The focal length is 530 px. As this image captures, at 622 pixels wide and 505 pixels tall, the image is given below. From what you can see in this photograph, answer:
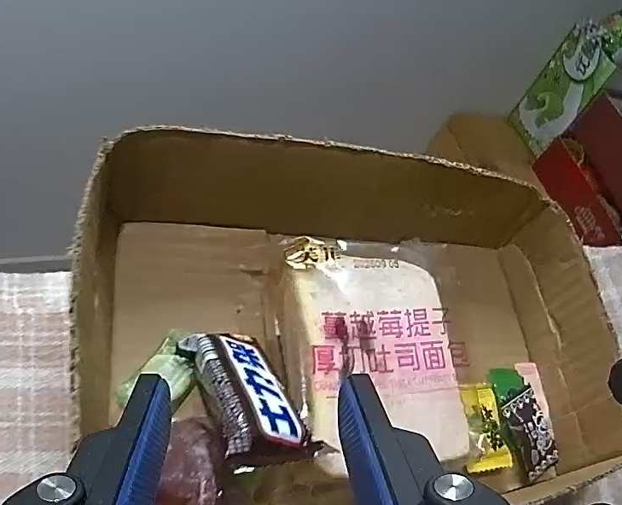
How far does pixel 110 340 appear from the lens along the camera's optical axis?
21.7 centimetres

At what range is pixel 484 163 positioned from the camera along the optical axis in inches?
32.93

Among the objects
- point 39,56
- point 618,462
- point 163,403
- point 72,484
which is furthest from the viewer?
point 39,56

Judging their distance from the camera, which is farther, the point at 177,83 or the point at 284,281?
the point at 177,83

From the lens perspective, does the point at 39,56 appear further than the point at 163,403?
Yes

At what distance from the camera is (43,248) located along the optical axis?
852mm

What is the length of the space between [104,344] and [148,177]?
7.9cm

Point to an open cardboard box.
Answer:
(350, 172)

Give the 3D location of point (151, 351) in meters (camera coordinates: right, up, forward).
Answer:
(-0.070, -0.044, 0.224)

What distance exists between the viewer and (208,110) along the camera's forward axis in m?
0.711

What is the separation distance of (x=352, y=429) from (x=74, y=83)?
0.629m

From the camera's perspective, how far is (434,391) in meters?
0.225

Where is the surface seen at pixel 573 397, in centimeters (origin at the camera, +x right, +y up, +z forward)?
(15.2, -8.2, 26.5)

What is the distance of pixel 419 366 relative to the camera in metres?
0.228

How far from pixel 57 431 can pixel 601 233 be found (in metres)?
0.811

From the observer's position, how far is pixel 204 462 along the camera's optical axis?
0.527 feet

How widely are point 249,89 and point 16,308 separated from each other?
551mm

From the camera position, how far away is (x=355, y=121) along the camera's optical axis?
827 millimetres
